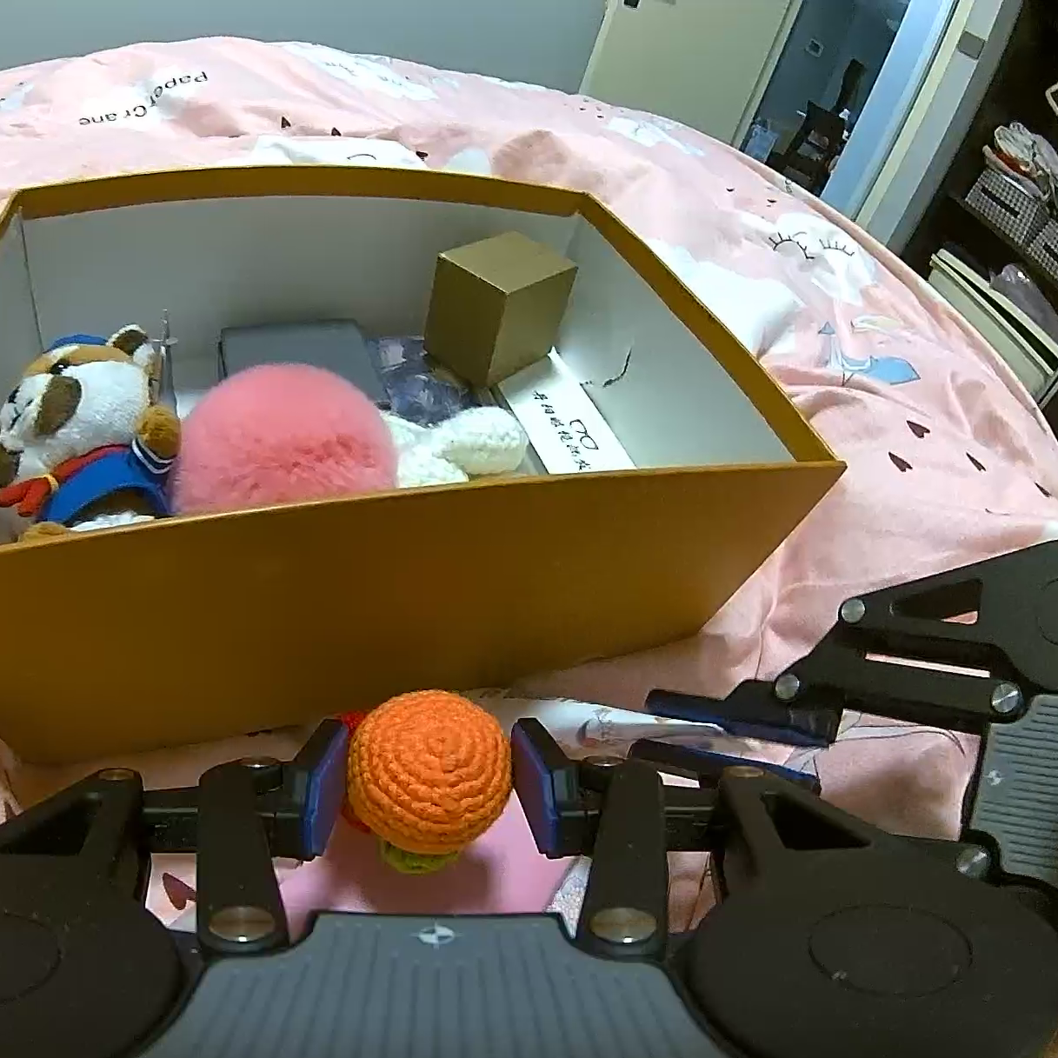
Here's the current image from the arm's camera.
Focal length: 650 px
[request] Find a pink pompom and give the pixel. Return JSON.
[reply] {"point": [282, 443]}
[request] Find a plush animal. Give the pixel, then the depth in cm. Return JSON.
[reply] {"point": [83, 427], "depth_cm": 16.9}
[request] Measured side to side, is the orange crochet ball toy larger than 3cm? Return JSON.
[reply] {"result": true}
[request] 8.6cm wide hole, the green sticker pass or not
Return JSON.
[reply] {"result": null}
